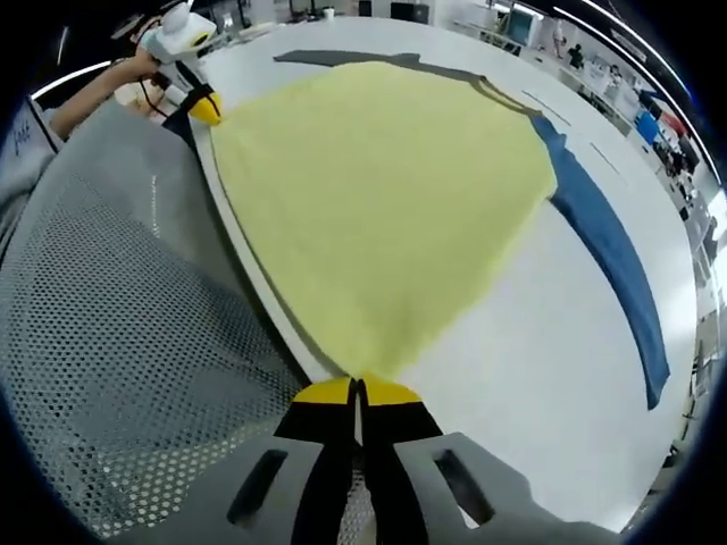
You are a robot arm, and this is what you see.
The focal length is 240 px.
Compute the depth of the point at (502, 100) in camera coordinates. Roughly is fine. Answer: It's 252 mm away.
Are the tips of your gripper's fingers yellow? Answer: Yes, they are yellow.
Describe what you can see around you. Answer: My gripper is at the edge of a white table, where a piece of yellow fabric is spread out with blue and grey fabric sticking out from behind it. A second gripper with yellow tips is at another corner of the yellow fabric, with a person's arm beside it. A grey mesh container sits next to the table, and a cluttered room with bright strip lights is in the background.
